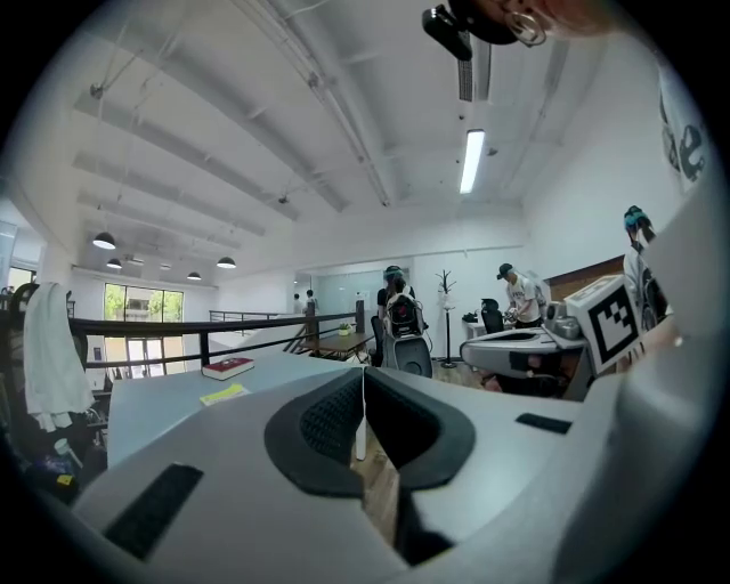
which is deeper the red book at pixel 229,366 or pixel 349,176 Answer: pixel 349,176
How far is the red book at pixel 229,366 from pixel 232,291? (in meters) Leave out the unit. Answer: 6.062
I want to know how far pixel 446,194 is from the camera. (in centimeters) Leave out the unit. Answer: 345.0
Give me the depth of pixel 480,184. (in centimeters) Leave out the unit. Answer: 275.5
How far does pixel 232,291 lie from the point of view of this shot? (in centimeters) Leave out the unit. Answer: 531.9
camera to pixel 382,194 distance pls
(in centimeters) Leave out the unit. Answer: 334.7
